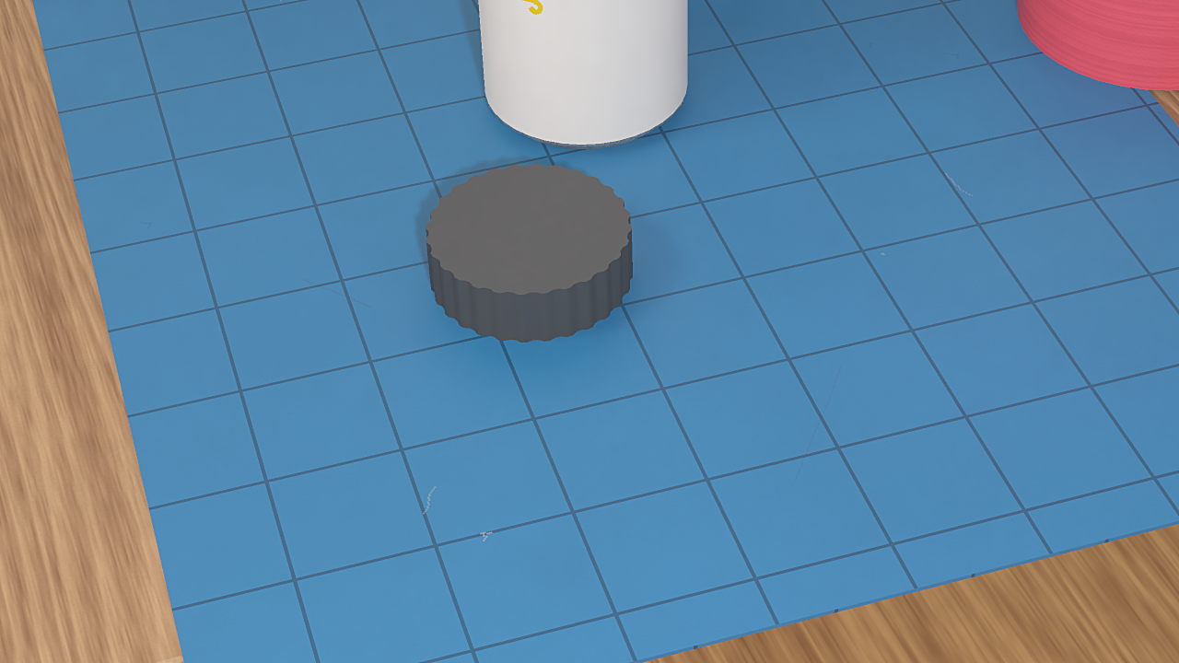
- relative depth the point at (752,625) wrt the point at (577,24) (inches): -4.5
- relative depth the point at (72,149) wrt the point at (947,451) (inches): 4.5
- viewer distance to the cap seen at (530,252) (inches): 26.4
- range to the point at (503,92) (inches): 28.8
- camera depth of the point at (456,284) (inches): 26.2
